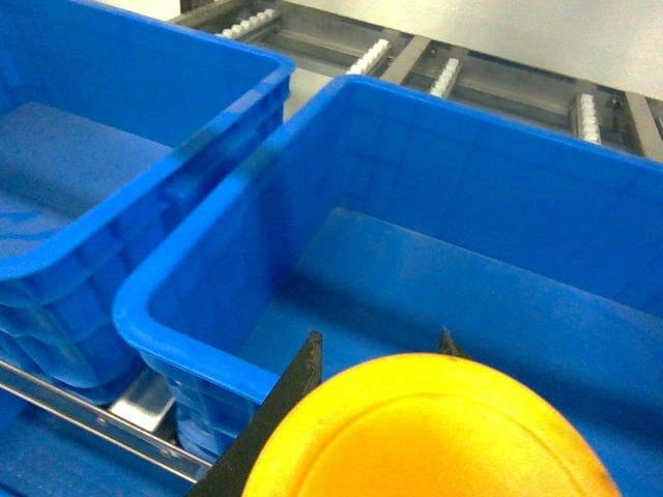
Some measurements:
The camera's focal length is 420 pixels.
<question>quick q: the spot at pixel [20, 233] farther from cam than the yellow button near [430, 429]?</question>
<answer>yes</answer>
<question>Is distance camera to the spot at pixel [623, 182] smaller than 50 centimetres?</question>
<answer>yes</answer>
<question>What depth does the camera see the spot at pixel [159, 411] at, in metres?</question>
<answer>about 0.310 metres</answer>
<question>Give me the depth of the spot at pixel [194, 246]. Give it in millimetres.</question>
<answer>about 226 millimetres</answer>
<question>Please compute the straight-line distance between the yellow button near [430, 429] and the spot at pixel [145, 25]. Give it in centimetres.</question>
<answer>about 50.5 centimetres</answer>
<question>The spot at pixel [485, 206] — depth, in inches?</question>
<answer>about 16.9 inches</answer>
